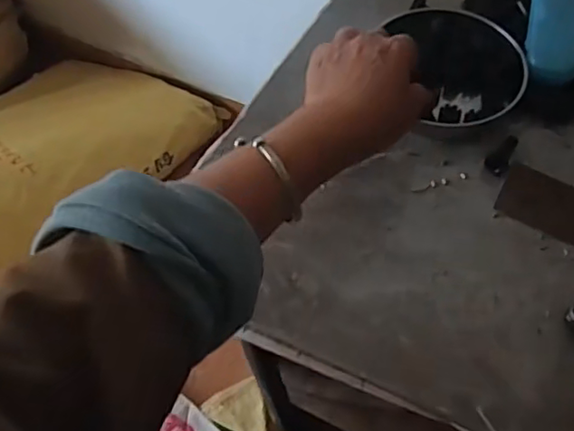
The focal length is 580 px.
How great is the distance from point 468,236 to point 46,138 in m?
1.119

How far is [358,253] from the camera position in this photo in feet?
1.375

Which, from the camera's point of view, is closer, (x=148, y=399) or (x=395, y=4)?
(x=148, y=399)

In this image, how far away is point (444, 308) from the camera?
391 mm

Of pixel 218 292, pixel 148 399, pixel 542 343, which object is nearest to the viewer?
pixel 148 399

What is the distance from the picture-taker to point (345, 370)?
0.383 metres

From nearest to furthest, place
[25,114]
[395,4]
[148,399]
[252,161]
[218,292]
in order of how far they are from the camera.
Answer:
[148,399]
[218,292]
[252,161]
[395,4]
[25,114]

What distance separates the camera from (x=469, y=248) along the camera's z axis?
412 millimetres

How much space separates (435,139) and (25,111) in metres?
1.148

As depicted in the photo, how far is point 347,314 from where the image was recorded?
39.5 cm

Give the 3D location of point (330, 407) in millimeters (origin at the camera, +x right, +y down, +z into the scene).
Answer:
(87, 344, 1082)

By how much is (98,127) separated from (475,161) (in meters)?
1.083

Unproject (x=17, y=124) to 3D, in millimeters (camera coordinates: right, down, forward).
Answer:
(-557, -200, 1332)

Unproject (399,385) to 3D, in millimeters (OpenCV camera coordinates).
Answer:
(74, 107, 372)

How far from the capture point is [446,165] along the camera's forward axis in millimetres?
452

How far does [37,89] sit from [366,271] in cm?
129.3

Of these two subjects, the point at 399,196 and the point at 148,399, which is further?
the point at 399,196

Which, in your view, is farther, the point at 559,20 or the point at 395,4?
the point at 395,4

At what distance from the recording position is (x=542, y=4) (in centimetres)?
47.8

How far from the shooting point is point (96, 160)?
1317 millimetres

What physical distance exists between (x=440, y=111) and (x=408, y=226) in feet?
0.373

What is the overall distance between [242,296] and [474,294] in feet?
0.595

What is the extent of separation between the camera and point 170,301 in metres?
0.255
